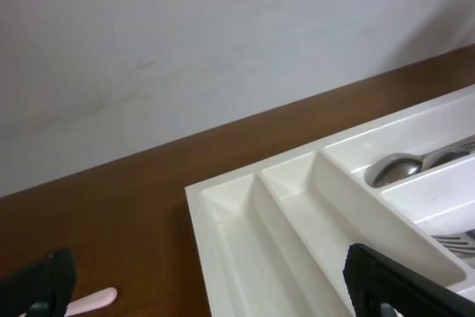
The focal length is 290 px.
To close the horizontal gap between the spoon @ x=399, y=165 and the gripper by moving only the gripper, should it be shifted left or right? right
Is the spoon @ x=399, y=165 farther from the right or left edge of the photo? left
